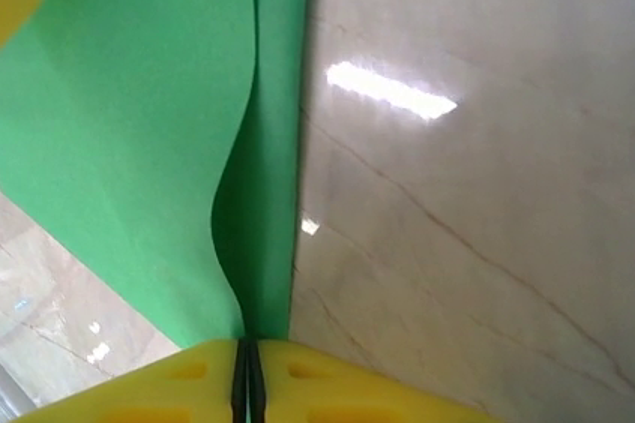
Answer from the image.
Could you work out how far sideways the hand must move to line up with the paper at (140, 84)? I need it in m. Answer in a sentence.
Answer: The arm's lateral step to align the jaws with the paper at (140, 84) is 0.016 metres left.
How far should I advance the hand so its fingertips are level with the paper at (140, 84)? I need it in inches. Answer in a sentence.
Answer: Along where the gripper points, the separation between its tips and the paper at (140, 84) is 0.5 inches.
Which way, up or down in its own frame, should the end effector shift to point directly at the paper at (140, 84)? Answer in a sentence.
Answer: In the end effector's frame, the vertical direction toward the paper at (140, 84) is up.
